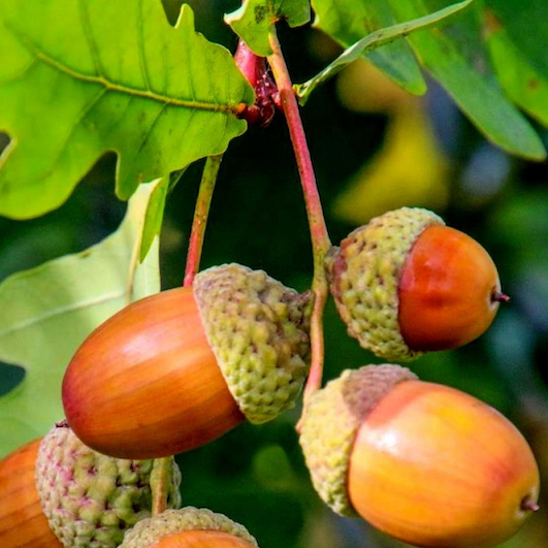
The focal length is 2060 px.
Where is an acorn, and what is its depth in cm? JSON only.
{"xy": [189, 363], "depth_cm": 22.6}
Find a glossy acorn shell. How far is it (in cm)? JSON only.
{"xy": [442, 470], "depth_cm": 21.8}
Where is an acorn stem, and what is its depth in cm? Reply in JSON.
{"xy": [311, 211], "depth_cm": 22.8}
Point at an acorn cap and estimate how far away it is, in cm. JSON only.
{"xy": [255, 337], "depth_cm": 22.8}
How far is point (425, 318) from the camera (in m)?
0.23
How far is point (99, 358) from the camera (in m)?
0.23
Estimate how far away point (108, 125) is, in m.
0.21
